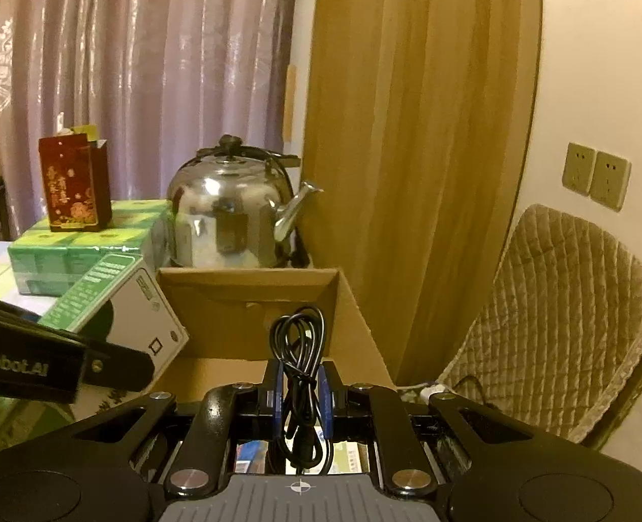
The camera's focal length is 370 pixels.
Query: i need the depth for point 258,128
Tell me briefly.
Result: Its depth is about 1.448 m.
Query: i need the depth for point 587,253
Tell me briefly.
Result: Its depth is about 0.523 m.
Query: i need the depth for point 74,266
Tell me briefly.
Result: Its depth is about 0.515 m.
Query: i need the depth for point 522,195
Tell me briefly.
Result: Its depth is about 0.787 m.
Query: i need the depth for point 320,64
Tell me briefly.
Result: Its depth is about 0.641 m.
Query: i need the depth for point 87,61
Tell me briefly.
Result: Its depth is about 1.183 m.
